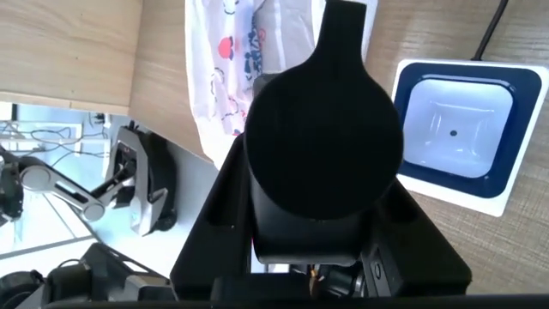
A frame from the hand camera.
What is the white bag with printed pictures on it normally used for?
It is normally used for holding and carrying things.

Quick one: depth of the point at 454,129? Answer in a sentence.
It's roughly 20.7 centimeters from the lens.

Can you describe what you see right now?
I see a black gripper holding a dark object over a wood-look table, with a white printed bag and a blue-and-white square device on the table, and robotic equipment off to the left.

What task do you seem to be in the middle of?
Handling a dark object over a table.

